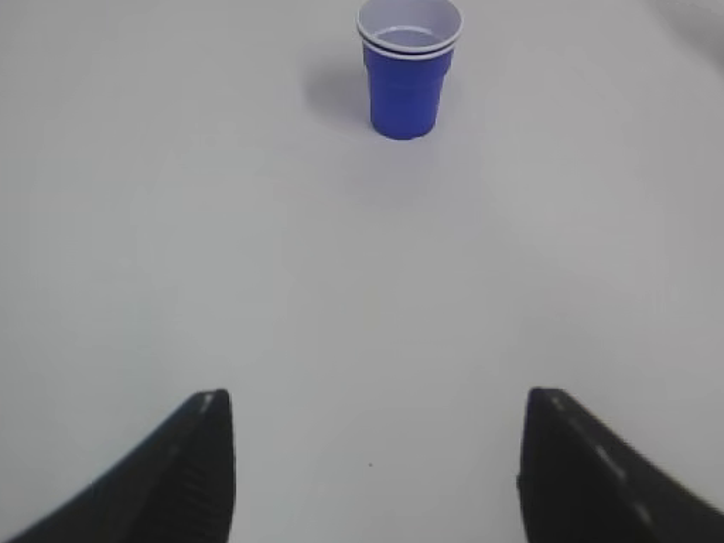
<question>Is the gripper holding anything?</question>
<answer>No, the gripper is open and there is nothing between its fingers.</answer>
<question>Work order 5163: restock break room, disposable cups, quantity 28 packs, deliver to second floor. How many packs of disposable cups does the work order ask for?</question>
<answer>28 packs</answer>
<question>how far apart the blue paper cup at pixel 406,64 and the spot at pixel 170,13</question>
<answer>273 mm</answer>
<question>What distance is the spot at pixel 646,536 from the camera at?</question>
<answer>78 mm</answer>
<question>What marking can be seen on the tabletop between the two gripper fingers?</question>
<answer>There is a tiny dark speck on the surface.</answer>
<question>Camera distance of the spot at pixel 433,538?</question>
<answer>346 mm</answer>
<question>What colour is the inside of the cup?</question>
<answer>The inside of the cup is white.</answer>
